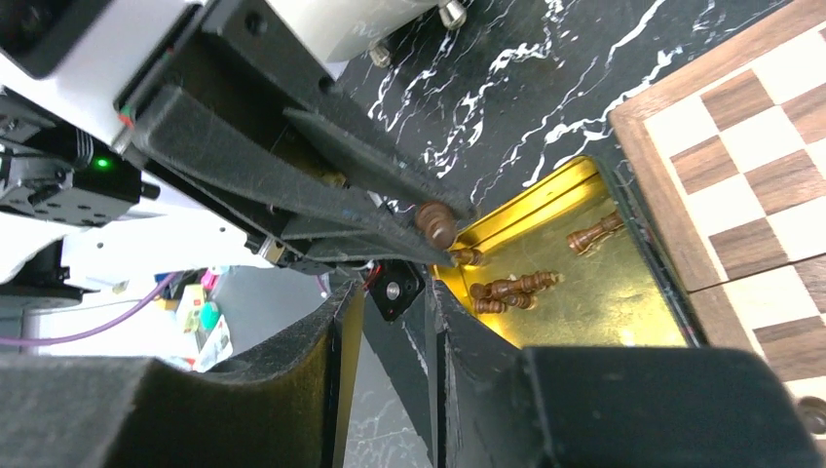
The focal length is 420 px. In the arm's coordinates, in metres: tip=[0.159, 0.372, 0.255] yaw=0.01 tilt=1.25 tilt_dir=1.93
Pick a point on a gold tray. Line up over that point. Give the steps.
Gold tray: at (603, 307)
Where the gripper would land: (626, 311)
Error right in the picture ≈ -0.016 m
Error up in the picture ≈ 0.004 m
Picture right, in the arm's axes = (cos(yaw), sin(yaw)) = (cos(0.01), sin(0.01)) = (1.000, 0.010)
Picture up, in the arm's axes = (-sin(yaw), cos(yaw)) = (-0.010, 1.000)
Move = error right × picture right + error up × picture up = -0.016 × (1.000, 0.010) + 0.004 × (-0.010, 1.000) = (-0.016, 0.004) m
Target = tip + move = (0.159, 0.372) + (-0.016, 0.004) = (0.143, 0.376) m
Length of the move = √((-0.016)² + 0.004²) = 0.016 m
Lined up already (within 0.02 m)? 0.016 < 0.02, so yes
